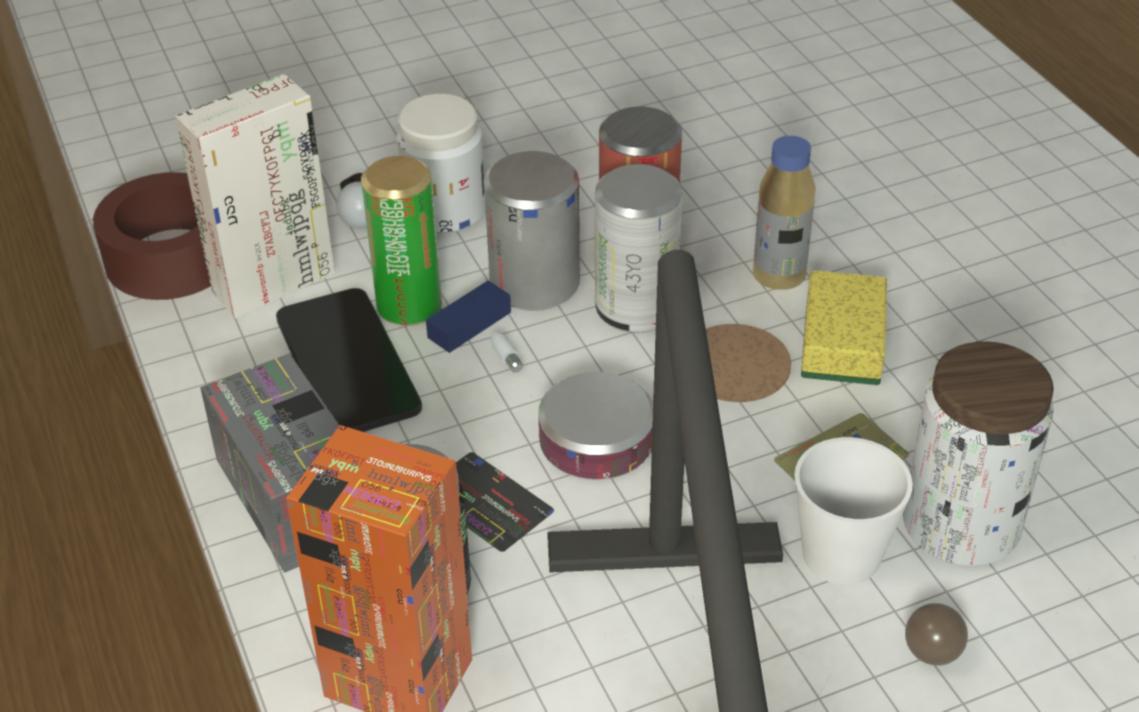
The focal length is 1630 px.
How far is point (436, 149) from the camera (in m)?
1.330
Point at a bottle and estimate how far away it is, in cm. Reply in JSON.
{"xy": [785, 215], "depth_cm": 128.2}
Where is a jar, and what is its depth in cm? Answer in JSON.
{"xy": [978, 452], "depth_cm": 103.8}
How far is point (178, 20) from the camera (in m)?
1.653
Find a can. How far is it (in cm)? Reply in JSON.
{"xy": [634, 242], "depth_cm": 123.0}
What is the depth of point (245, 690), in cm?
187.9
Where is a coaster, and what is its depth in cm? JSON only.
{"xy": [747, 362], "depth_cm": 126.4}
